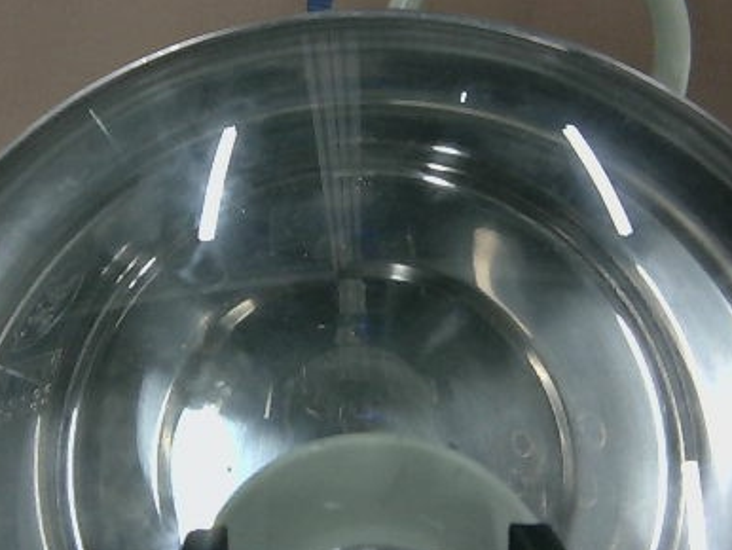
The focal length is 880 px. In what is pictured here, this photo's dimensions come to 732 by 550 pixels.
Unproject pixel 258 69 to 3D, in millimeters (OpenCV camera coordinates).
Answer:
(-24, -47, 197)

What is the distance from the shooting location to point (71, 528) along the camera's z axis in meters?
0.26

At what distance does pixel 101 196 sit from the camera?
21.0 cm

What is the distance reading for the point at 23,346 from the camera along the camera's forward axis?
220 millimetres

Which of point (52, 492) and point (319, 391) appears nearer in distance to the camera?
point (52, 492)

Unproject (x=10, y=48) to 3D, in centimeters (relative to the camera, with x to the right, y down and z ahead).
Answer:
(-13.4, -8.6, 32.0)

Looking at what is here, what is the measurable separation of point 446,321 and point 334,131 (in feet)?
0.27

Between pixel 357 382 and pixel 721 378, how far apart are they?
0.11 metres

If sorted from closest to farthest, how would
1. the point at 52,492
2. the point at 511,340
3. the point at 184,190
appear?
the point at 184,190
the point at 52,492
the point at 511,340

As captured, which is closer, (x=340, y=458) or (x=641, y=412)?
(x=340, y=458)

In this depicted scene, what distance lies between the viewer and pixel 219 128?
20.9 centimetres

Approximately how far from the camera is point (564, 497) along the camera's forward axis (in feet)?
0.92

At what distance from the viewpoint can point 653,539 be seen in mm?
257

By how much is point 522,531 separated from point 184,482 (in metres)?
0.15

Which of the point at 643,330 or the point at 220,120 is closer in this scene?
the point at 220,120

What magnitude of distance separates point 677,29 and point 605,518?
14.5 centimetres

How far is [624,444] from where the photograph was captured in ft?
0.86

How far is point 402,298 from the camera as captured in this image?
27.5 cm

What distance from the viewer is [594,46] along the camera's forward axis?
12.83 inches

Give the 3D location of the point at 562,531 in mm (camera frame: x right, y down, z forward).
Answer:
(61, 80, 280)

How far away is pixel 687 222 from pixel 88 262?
14.7cm

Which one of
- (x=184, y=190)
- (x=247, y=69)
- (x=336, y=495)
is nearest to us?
(x=336, y=495)

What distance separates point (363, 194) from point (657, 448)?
10.9cm
